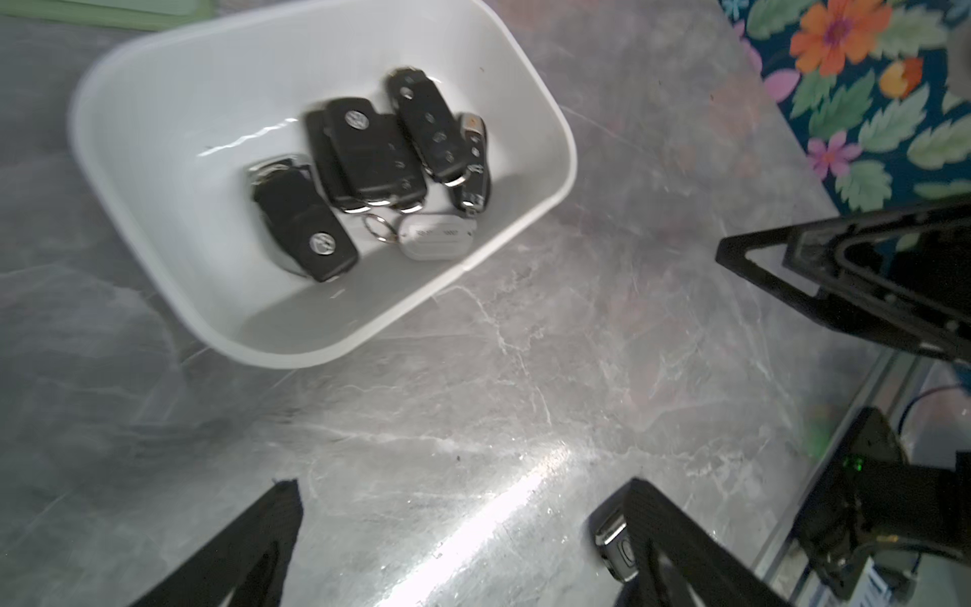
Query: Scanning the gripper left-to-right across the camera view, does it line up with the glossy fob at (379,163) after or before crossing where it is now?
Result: before
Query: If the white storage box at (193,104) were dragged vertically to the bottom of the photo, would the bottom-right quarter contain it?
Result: no
